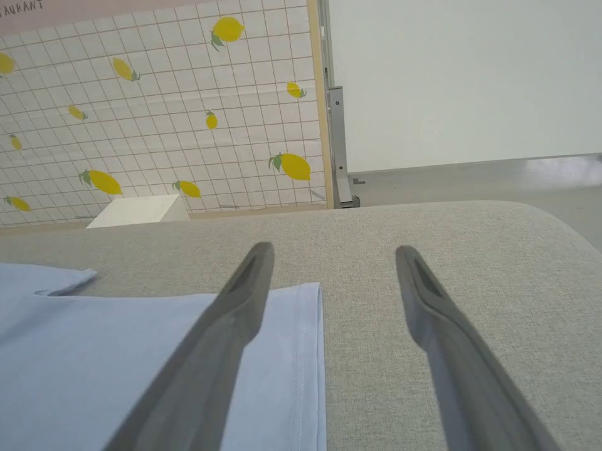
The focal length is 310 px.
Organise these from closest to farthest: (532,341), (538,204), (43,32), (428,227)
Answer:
(532,341), (428,227), (43,32), (538,204)

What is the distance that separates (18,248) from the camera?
0.45m

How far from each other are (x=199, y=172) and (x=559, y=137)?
3.825 feet

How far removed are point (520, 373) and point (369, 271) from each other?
14.9 cm

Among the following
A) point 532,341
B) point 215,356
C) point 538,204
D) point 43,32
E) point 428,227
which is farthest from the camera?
point 538,204

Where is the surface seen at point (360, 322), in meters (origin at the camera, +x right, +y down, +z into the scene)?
(0.052, 0.085, 0.266)

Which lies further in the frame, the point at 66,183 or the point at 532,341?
the point at 66,183

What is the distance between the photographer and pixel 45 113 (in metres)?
0.87

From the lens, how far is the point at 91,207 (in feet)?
3.48

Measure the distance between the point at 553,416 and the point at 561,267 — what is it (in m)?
0.17

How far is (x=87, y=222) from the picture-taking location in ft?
3.57

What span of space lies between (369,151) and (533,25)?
0.56 metres

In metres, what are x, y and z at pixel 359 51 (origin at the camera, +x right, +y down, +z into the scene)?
(0.164, -0.482, 0.841)

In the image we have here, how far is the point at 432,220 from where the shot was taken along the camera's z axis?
1.239 ft

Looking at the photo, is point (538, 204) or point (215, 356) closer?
point (215, 356)

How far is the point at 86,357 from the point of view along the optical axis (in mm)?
275

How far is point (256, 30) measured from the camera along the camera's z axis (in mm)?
716

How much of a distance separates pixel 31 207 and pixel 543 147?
5.684 feet

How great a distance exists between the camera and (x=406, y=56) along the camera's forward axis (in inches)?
33.15

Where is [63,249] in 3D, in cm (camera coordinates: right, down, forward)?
(-31.6, 3.2, 43.1)

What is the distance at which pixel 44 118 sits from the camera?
88.0 centimetres

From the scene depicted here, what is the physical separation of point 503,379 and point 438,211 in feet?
1.21

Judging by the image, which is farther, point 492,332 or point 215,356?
point 492,332
